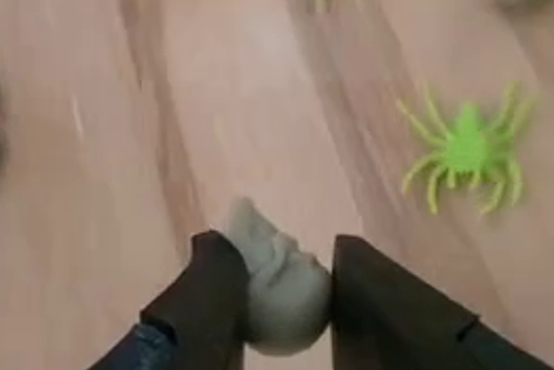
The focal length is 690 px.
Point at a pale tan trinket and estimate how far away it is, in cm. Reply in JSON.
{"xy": [271, 284], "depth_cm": 9.8}
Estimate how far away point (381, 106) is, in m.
0.162
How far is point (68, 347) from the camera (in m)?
0.185
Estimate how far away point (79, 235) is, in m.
0.193
